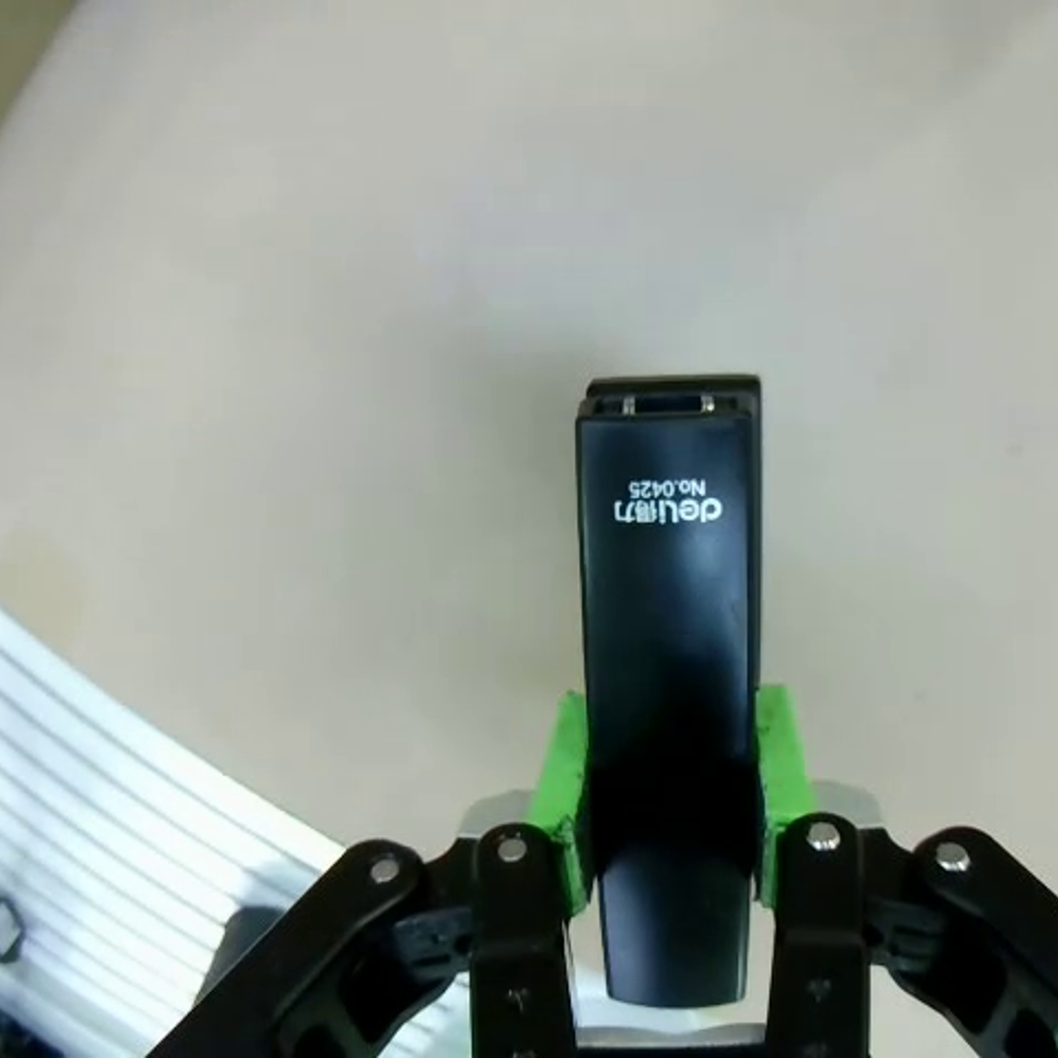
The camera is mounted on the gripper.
gripper aperture needed for the black stapler at (666, 574)?
Answer:
0.028 m
i need the depth for the black stapler at (666, 574)
Answer:
0.124 m
